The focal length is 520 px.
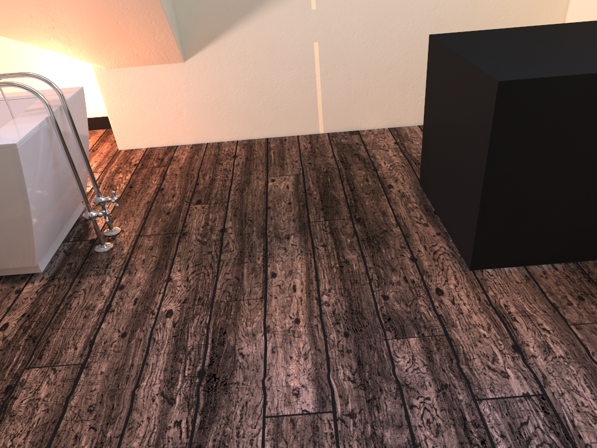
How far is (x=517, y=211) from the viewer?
195 centimetres

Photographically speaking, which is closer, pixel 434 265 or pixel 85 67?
pixel 434 265

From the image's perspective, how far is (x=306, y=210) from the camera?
2.67m

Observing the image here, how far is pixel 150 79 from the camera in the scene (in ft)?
11.1

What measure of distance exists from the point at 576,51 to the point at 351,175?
134 centimetres

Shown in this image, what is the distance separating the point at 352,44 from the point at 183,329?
2.25 meters

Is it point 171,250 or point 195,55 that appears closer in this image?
point 171,250

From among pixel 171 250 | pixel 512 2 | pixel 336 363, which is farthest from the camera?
pixel 512 2

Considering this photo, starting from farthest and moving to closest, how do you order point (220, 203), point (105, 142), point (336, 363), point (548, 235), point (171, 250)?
point (105, 142) > point (220, 203) > point (171, 250) > point (548, 235) > point (336, 363)

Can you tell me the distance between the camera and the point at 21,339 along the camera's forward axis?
77.3 inches

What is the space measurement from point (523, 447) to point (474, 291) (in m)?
0.69

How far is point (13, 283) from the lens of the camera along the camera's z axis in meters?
2.29

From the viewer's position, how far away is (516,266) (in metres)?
2.12

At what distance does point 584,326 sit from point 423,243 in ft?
2.42

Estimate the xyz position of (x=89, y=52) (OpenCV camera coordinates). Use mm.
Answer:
(-1288, -1182, 3185)

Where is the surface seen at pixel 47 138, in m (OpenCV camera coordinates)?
(-1.03, -0.43, 2.12)

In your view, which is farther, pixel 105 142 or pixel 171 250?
pixel 105 142

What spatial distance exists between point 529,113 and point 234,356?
1297 mm

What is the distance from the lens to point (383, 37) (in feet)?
10.8

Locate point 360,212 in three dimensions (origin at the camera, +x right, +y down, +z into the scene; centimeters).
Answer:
(31, -16, 261)

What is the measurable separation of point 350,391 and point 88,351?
3.15 ft

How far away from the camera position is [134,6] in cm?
288

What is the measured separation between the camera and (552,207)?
6.39 feet
